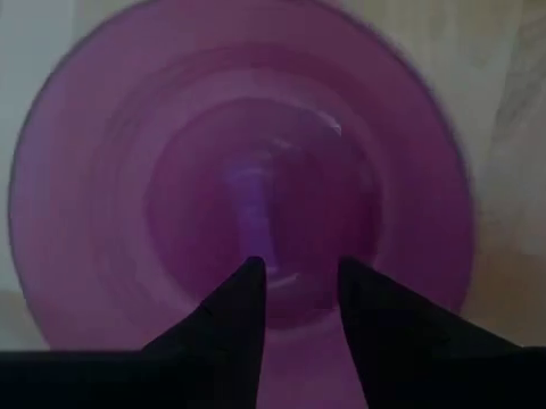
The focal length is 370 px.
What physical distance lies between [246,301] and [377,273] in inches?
1.40

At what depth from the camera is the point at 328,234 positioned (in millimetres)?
133

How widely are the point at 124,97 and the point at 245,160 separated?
5.7 centimetres

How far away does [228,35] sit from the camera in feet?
0.448

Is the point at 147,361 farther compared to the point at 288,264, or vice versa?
the point at 288,264

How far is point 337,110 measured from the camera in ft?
0.426

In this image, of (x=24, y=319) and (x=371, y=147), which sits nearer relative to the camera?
(x=371, y=147)

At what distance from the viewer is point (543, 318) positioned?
119mm

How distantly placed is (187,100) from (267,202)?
0.050m

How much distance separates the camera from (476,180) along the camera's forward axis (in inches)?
4.84

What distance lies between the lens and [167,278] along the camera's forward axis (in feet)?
0.482

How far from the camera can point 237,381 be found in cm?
6.2

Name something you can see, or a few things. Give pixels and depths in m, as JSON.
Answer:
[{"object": "purple bowl", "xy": [245, 170], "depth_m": 0.136}]

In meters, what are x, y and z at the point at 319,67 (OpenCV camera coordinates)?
(0.016, -0.048, 0.130)

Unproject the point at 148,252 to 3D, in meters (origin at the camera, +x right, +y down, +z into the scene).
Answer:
(-0.050, 0.020, 0.149)

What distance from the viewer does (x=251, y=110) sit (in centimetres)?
13.4

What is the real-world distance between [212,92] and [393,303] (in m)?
0.100

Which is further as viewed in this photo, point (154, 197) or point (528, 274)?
point (154, 197)
